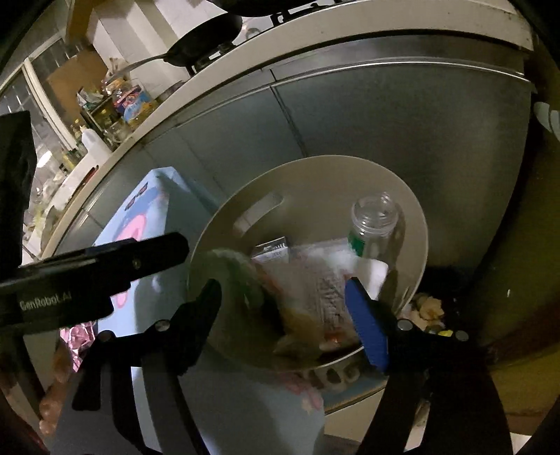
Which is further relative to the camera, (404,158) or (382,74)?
(404,158)

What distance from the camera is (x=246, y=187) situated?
24.1 centimetres

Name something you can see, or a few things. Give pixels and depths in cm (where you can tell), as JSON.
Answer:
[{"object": "small carton", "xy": [273, 250], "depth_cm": 23.2}, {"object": "blurred green wrapper", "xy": [244, 269]}, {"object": "green label", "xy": [357, 244], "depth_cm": 17.9}, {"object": "beige round trash bin", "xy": [315, 174], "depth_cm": 22.9}, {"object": "light-blue cartoon-pig cloth", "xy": [147, 217], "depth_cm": 25.3}, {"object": "blurred clear packet", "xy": [323, 284]}]

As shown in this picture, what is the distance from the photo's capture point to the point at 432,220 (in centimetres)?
31.0

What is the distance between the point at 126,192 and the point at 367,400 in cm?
99.4

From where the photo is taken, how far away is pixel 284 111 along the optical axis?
0.306 m

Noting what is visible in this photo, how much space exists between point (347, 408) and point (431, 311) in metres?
0.333

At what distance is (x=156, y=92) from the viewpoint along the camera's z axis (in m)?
0.874

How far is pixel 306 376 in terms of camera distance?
0.253m

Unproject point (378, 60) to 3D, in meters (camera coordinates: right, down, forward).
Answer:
(0.108, -0.188, 0.166)

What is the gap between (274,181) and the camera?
24.6 centimetres

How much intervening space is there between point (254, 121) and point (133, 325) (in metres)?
0.361

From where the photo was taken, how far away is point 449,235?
0.307m

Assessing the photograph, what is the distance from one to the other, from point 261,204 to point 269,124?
6.83 inches

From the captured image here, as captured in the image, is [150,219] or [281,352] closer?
[281,352]

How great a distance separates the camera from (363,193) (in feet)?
0.644

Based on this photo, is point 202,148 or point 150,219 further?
point 202,148

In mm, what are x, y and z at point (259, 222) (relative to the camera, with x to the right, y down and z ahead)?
(-27, -8, 266)
